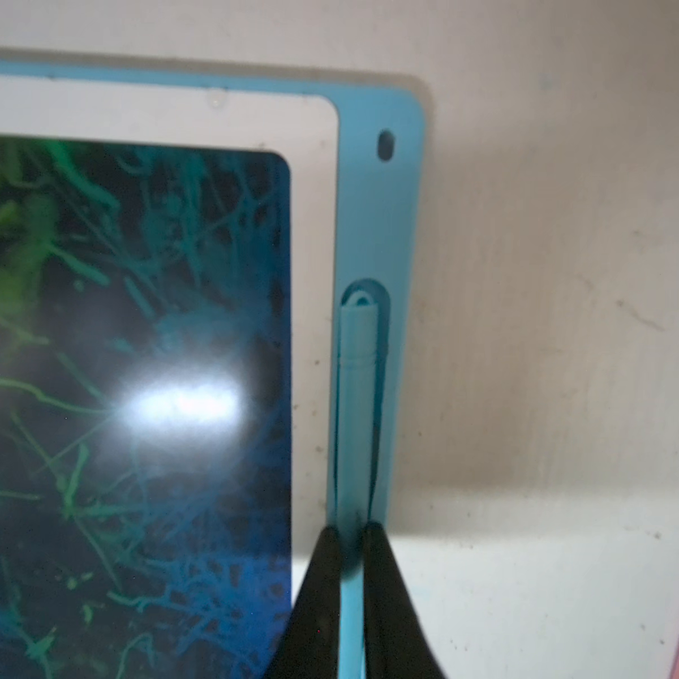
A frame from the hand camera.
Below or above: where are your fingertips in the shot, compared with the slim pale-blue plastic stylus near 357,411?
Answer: The fingertips appear below the slim pale-blue plastic stylus near 357,411 in the shot.
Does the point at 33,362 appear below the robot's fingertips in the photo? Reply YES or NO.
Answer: NO.
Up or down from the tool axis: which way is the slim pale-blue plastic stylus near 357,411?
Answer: Move up.
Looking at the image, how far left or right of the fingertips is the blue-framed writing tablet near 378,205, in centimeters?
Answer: Maybe 0.7 centimetres to the right.
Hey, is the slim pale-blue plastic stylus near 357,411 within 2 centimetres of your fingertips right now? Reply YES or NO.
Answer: NO
